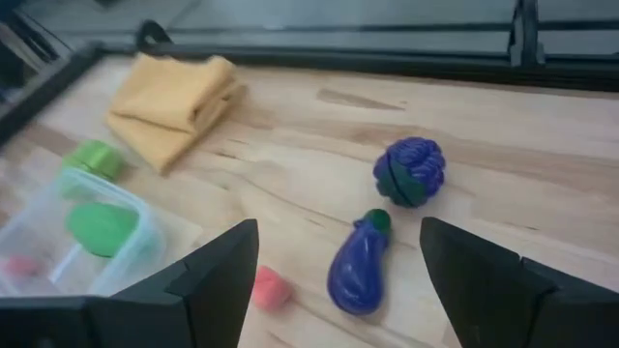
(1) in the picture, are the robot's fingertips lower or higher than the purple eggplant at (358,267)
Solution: higher
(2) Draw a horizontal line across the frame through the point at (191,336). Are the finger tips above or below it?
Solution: above
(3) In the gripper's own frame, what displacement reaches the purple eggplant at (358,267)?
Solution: right by 0.7 inches, down by 2.6 inches, forward by 2.7 inches
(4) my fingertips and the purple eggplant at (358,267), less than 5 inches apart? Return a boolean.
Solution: true
